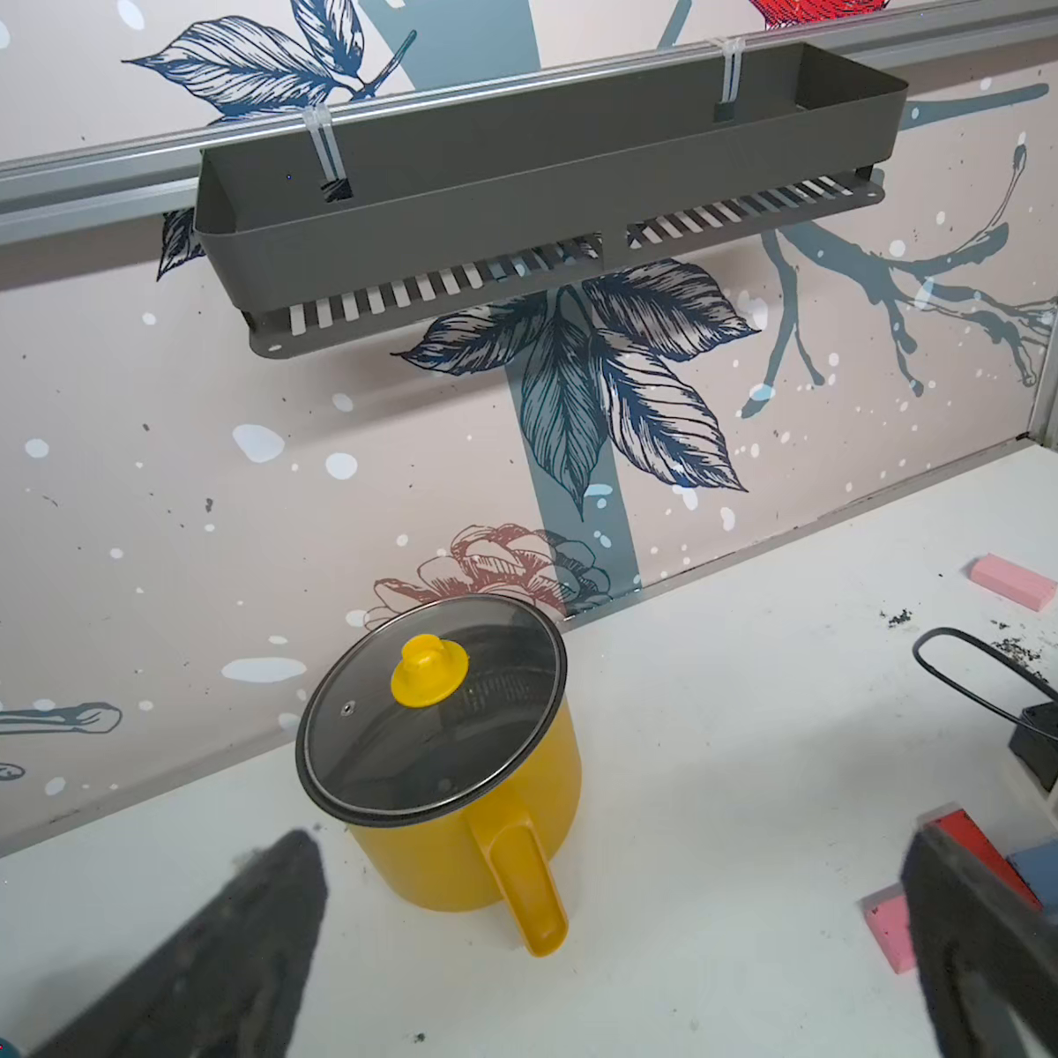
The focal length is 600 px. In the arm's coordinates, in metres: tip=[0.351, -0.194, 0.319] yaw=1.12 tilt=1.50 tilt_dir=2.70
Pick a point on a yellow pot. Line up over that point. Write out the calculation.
Yellow pot: at (433, 740)
Where the gripper would land: below the image
Error right in the image ≈ -0.128 m
Error up in the image ≈ 0.179 m
Image right, in the arm's axes = (cos(yaw), sin(yaw)) = (cos(1.12), sin(1.12)) = (0.436, 0.900)
Image up, in the arm's axes = (-sin(yaw), cos(yaw)) = (-0.900, 0.436)
Move = error right * image right + error up * image up = -0.128 * (0.436, 0.900) + 0.179 * (-0.900, 0.436) = (-0.217, -0.037) m
Target = tip + move = (0.351, -0.194) + (-0.217, -0.037) = (0.134, -0.231) m
Distance to move = sqrt((-0.217)^2 + (-0.037)^2) = 0.220 m
Lined up before the move (within 0.02 m)? 0.220 >= 0.02, so no
